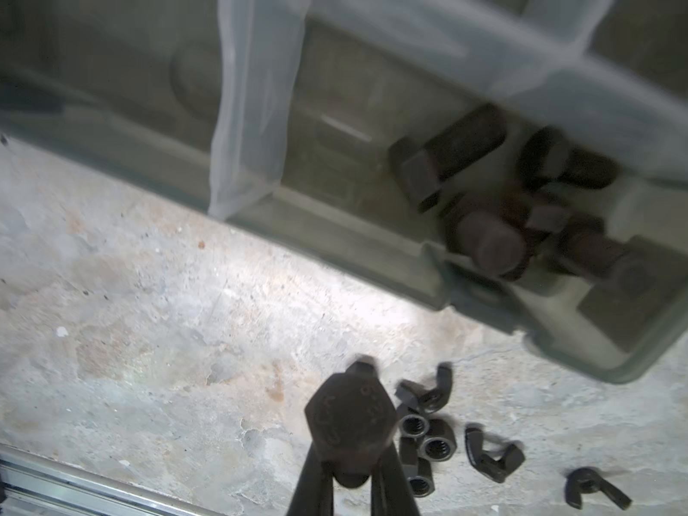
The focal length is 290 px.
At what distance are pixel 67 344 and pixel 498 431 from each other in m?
0.276

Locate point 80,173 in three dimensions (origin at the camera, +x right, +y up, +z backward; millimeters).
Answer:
(-128, 38, -149)

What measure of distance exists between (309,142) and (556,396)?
181 mm

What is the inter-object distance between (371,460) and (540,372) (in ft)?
0.417

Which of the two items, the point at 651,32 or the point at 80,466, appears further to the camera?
the point at 80,466

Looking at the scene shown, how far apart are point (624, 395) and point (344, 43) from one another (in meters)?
0.214

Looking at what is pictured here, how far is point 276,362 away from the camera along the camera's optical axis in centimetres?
17.3

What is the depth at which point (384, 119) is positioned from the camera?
117 millimetres

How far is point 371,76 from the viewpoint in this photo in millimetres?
112

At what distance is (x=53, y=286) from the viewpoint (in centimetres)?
17.5

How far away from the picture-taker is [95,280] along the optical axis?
0.170 m

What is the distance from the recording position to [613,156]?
0.105 metres

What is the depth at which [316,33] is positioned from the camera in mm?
110

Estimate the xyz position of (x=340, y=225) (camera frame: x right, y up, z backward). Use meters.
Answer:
(-0.001, 0.013, -0.133)

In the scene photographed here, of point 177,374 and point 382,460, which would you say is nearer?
point 382,460

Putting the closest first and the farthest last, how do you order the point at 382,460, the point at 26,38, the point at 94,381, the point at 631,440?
the point at 382,460 < the point at 26,38 < the point at 631,440 < the point at 94,381

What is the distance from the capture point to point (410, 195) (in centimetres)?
10.5

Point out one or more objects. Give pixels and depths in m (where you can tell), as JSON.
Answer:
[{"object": "loose black hex nuts", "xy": [429, 439], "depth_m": 0.162}, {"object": "translucent pale divider", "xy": [250, 134]}, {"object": "flat olive-grey plastic organiser case", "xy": [357, 254]}, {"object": "small black hex-headed metal screw", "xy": [349, 424], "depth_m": 0.076}]
